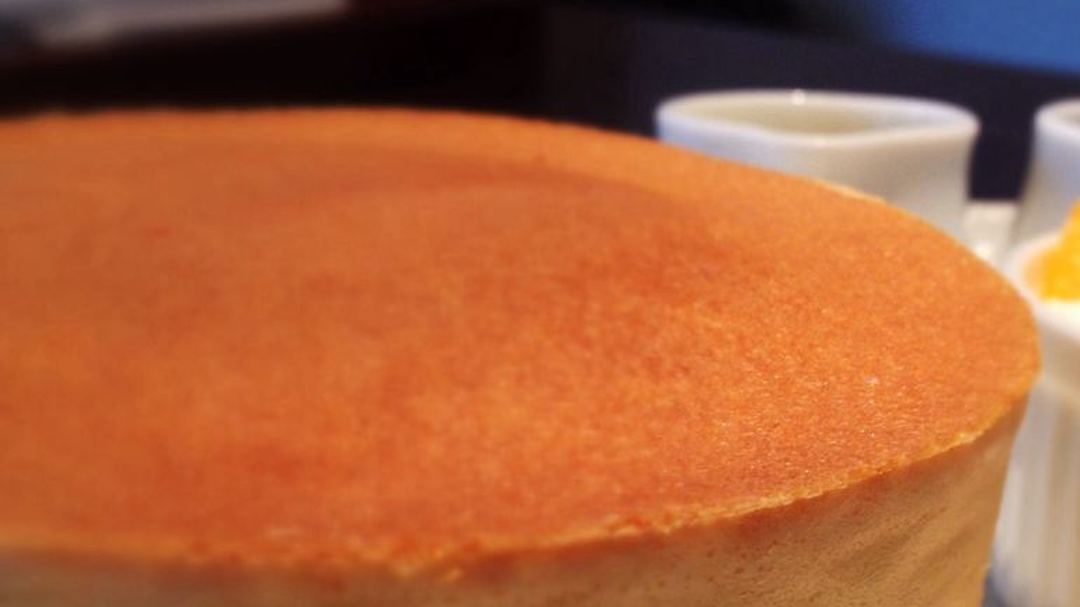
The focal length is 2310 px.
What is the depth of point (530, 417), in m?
0.236
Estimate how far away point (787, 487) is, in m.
0.233
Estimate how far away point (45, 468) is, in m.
0.225
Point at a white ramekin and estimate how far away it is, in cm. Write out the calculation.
Position in the image: (839, 142)
Edge pixels: (659, 110), (968, 163)
Apparent size = sqrt((968 - 659)^2 + (163 - 110)^2) = 314 px
Real size ≈ 5.2 cm
Depth = focal length * real size / apparent size = 2310 * 5.2 / 314 = 38.3 cm
